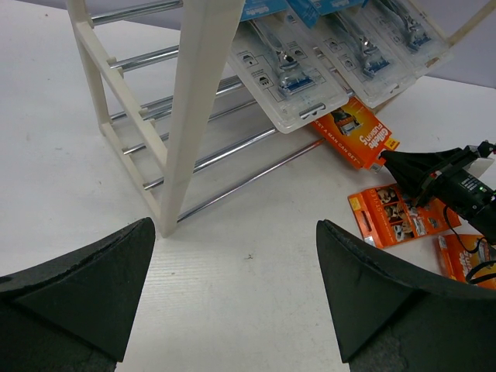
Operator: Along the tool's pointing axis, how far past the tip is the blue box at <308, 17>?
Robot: Looks like 29.2 centimetres.
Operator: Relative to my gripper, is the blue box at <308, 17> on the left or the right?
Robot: From what I can see, right.
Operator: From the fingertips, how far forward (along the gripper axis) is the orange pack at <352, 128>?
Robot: 31.9 centimetres in the pointing direction.
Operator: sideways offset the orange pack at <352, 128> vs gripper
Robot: Roughly 17.6 centimetres to the right.
